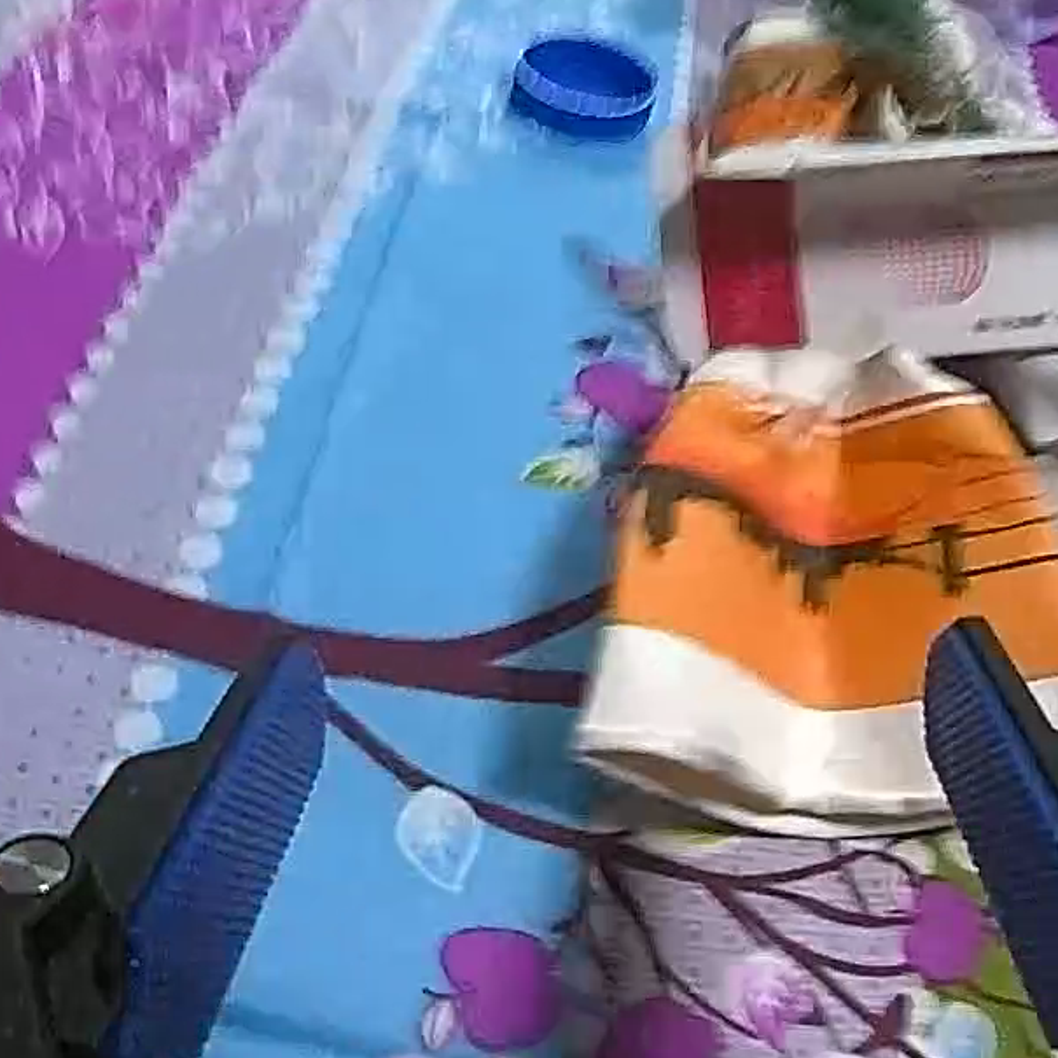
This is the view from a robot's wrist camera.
[request] Sweeping sideways from the photo's centre, which direction gets you to the orange-and-white wrapper before you hit the edge, right or left?
[reply] Right
[request] After a horizontal flip of the picture, would the blue bottle cap at (583, 83) sit further to the right or left than the orange-and-white wrapper?
[reply] Right
